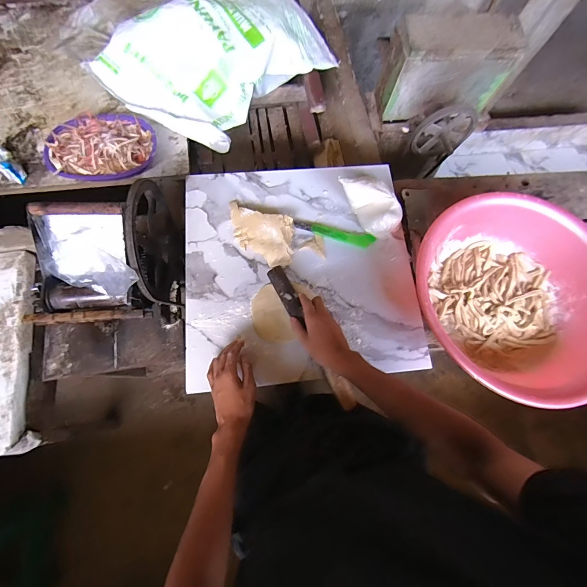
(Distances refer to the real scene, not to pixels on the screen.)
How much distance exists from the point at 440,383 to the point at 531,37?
1.739 meters

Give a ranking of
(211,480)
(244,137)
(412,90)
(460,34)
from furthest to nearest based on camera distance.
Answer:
(244,137) → (412,90) → (460,34) → (211,480)

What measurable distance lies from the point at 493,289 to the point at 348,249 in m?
0.338

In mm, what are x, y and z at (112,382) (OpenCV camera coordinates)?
(-780, 383, 1364)

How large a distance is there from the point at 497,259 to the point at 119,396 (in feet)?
4.837

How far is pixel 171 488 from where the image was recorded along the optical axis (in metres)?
1.285

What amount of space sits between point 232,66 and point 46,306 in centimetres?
85.0

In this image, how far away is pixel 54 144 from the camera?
89.8 centimetres

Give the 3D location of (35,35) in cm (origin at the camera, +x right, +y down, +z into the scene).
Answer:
(-90.2, -90.6, 110.6)

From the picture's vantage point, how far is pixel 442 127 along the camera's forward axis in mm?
1015

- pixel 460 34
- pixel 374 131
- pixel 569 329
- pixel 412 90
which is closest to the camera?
pixel 569 329

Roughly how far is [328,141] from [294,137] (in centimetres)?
15.2

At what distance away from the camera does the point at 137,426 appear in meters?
1.352

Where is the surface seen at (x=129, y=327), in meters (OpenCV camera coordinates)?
(-0.445, 0.092, 0.859)

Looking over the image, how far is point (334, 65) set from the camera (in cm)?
110.8

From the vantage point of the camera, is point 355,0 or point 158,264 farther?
point 355,0

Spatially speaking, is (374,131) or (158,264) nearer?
(158,264)

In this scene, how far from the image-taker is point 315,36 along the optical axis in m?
1.091

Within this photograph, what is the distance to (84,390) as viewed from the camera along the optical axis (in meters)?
1.327

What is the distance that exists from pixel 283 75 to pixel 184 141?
0.394 metres

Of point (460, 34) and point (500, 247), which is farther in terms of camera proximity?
point (460, 34)

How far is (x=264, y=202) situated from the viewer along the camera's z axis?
29.22 inches

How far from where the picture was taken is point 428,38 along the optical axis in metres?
0.823
